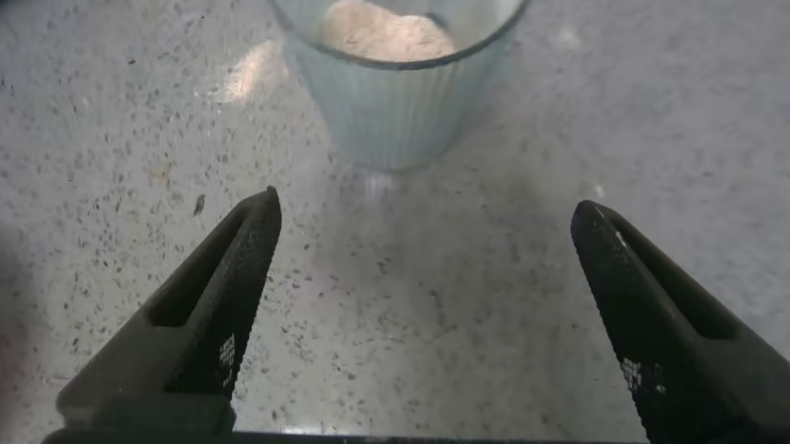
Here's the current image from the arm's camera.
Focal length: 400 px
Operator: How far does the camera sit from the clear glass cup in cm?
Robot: 13.9
